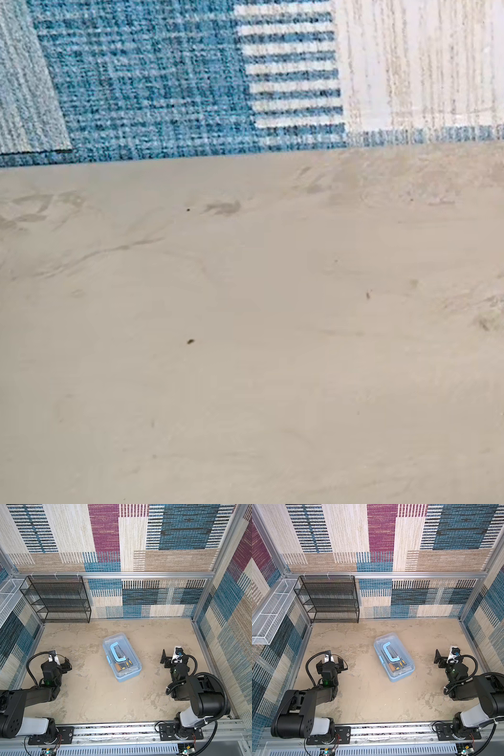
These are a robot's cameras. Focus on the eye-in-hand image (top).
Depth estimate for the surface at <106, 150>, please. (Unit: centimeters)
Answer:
Roughly 56.1 centimeters
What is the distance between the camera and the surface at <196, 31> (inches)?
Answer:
Roughly 19.6 inches
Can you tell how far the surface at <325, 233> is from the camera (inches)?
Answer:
Roughly 15.4 inches
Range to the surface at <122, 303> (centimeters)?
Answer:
Roughly 37.7 centimeters
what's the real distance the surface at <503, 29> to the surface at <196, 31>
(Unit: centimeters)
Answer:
Roughly 22.3 centimeters
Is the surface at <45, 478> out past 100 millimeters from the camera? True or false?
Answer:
True
